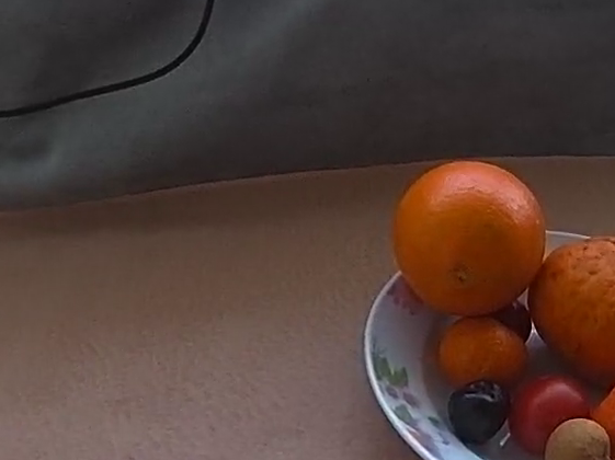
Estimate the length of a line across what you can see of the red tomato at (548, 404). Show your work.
Real size ~ 3.4 cm
Endpoints: (510, 437), (577, 380)
Size in the image = sqrt((577 - 510)**2 + (437 - 380)**2) = 88 px
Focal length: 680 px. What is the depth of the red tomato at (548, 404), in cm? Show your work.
Distance from the camera = focal length * real size / size in the image = 680 * 3.4 / 88 = 26.3 cm
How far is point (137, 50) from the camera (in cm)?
33.3
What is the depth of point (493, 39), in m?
0.361
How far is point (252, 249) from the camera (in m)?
0.366
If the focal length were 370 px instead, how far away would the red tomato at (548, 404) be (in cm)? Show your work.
Distance from the camera = focal length * real size / size in the image = 370 * 3.4 / 88 = 14.3 cm
